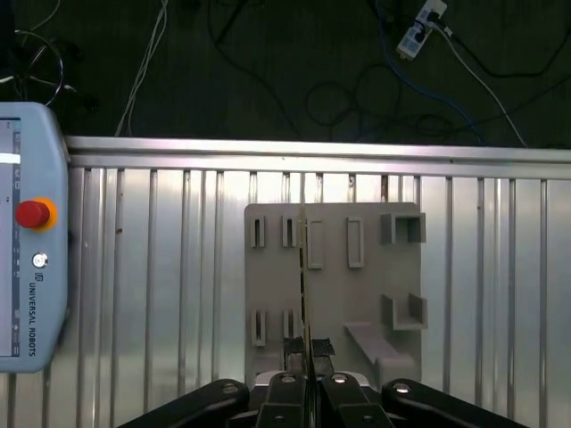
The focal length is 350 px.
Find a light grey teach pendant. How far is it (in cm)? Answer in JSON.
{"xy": [36, 295], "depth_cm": 37.6}
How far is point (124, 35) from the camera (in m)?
1.274
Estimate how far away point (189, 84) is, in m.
1.266
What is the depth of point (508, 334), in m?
0.425
